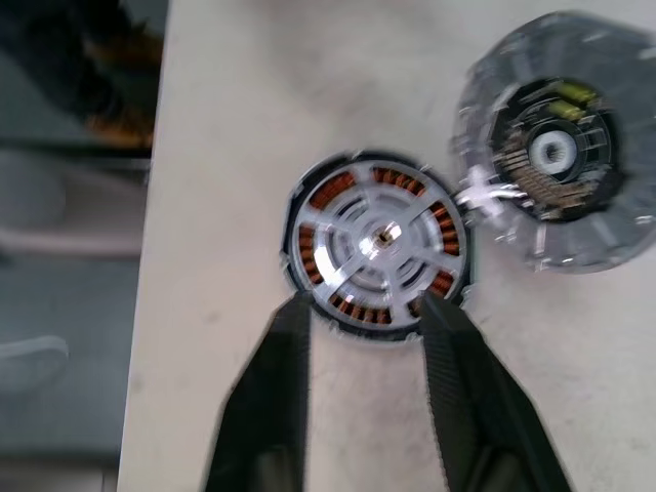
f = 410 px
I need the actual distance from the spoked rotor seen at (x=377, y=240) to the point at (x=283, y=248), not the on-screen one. 4.3 centimeters.
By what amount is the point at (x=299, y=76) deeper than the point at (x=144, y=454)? 7.2 centimeters.
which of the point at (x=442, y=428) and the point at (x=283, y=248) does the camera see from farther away The point at (x=283, y=248).
